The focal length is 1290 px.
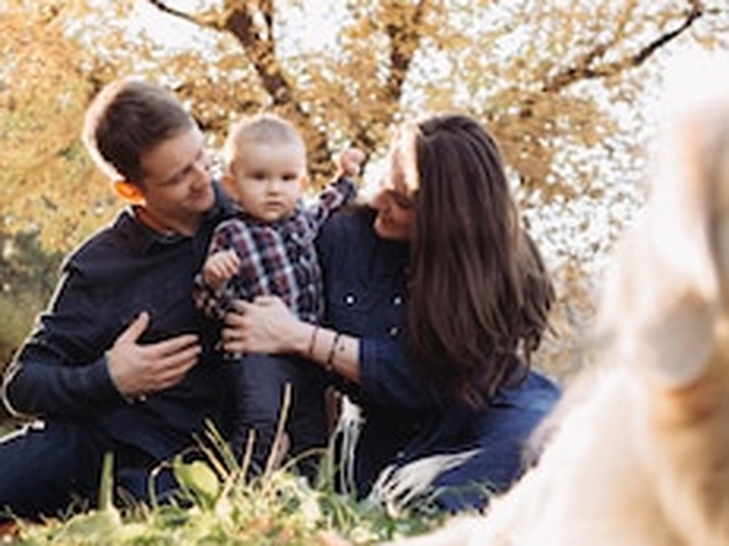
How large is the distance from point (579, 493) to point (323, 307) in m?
3.47

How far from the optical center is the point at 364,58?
12751 mm

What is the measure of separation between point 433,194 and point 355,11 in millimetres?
8383

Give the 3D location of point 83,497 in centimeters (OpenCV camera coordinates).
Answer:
(-127, 101, 570)

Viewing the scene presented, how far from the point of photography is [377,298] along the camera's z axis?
5485mm

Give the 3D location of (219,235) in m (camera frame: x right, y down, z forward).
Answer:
(-0.62, -0.16, 5.48)

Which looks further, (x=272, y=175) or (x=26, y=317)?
(x=26, y=317)

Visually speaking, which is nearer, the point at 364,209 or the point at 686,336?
the point at 686,336

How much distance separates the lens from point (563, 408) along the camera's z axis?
2.83 meters

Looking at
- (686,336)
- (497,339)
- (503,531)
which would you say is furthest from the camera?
(497,339)

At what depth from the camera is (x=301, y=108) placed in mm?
12638

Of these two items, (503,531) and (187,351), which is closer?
(503,531)

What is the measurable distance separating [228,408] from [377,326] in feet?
2.63

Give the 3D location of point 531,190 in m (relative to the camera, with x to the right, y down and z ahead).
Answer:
(1.65, -0.80, 13.05)

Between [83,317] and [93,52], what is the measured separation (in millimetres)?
8008

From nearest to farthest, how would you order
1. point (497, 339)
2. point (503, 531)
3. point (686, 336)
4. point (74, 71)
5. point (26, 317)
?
point (686, 336), point (503, 531), point (497, 339), point (74, 71), point (26, 317)

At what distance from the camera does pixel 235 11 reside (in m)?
13.2

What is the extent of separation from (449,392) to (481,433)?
0.68 feet

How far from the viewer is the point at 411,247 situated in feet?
17.5

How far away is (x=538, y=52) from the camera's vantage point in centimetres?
1362

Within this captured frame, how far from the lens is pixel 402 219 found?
5412 millimetres

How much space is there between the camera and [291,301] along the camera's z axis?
5.39 m

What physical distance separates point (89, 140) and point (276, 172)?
861 millimetres
